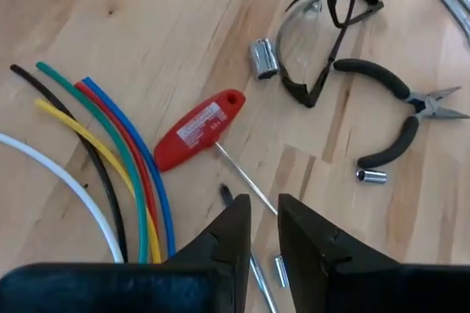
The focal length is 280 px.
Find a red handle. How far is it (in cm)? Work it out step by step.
Pixel: (194, 133)
Opposite edges: (157, 163), (243, 94)
Size in the image = √((243 - 157)² + (163 - 94)²) = 110 px
Real size ≈ 7.6 cm
Distance from the camera = focal length · real size / size in the image = 280 · 7.6 / 110 = 19.3 cm
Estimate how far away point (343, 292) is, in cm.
5.3
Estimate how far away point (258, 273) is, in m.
0.192
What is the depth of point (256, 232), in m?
0.199
